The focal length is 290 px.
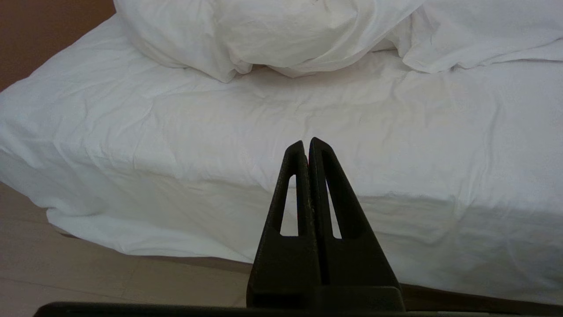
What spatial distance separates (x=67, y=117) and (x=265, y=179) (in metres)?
0.396

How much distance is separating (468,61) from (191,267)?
2.974 ft

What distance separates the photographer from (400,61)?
616mm

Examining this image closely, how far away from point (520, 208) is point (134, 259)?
990mm

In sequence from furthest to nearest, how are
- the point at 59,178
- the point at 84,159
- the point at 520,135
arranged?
the point at 59,178, the point at 84,159, the point at 520,135

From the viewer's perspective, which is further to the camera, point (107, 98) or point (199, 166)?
point (107, 98)

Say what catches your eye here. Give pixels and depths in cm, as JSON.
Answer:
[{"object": "duvet", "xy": [272, 35], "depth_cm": 42.7}]

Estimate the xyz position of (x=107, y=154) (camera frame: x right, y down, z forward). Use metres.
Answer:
(-0.302, -0.014, 0.500)

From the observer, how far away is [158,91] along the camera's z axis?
0.569m

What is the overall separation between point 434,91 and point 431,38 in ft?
0.402

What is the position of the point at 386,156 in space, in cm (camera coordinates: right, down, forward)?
(16.3, -0.9, 44.7)

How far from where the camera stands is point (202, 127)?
1.636 feet

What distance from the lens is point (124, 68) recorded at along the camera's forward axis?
0.629m

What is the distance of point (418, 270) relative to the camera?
510 mm

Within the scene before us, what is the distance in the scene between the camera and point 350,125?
1.603ft

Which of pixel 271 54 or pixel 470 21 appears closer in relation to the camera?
pixel 271 54

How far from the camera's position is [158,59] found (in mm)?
610

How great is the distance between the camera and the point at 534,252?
43.4 cm
